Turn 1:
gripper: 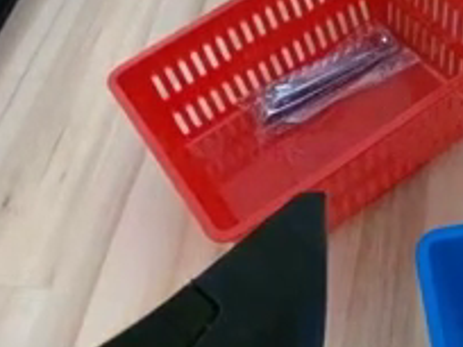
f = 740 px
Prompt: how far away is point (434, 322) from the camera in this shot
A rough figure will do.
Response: I'd say 0.23 m.

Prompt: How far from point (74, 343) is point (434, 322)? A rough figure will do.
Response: It comes to 0.17 m.

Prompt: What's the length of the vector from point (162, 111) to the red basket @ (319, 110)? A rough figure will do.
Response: It's about 0.08 m.

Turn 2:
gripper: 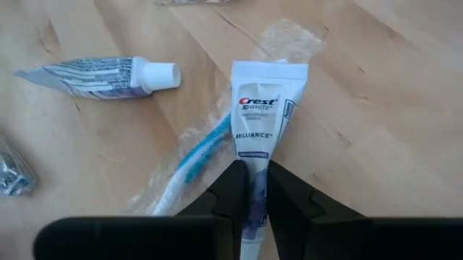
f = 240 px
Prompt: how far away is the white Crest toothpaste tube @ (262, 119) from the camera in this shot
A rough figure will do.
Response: That's 0.11 m.

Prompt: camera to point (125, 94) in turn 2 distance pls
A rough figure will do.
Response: 0.15 m, roughly.

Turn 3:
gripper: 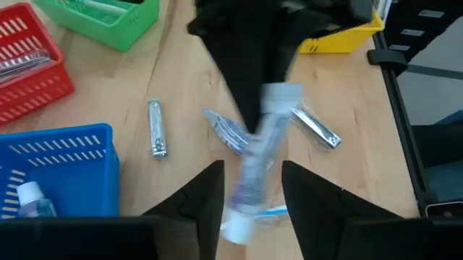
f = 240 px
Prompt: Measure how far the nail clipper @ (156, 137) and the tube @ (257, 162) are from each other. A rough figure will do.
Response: That's roughly 0.16 m.

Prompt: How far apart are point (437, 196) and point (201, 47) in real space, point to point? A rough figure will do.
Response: That's roughly 0.35 m.

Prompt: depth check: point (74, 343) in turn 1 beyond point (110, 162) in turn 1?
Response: No.

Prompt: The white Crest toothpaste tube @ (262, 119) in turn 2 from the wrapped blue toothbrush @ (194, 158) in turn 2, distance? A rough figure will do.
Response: The distance is about 0.04 m.

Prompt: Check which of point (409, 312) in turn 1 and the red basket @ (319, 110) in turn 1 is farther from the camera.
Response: The farther one is the red basket @ (319, 110) in turn 1.

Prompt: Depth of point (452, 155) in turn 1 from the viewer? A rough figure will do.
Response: Depth: 0.33 m.

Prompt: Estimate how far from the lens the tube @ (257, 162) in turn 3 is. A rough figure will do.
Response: Looks like 0.14 m.

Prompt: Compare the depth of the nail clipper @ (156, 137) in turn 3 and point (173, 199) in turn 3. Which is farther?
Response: The nail clipper @ (156, 137) in turn 3 lies farther out.

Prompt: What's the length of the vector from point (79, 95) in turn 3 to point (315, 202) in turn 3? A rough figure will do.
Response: Around 0.32 m.

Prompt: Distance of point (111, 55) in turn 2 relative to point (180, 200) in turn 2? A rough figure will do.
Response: Roughly 0.13 m in a straight line.

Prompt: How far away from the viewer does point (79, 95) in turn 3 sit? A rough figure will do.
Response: Point (79, 95) in turn 3 sits about 0.29 m away.

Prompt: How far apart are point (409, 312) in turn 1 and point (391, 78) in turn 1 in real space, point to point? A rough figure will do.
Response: Approximately 0.12 m.

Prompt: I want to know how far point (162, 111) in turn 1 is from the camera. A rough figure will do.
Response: About 0.36 m.

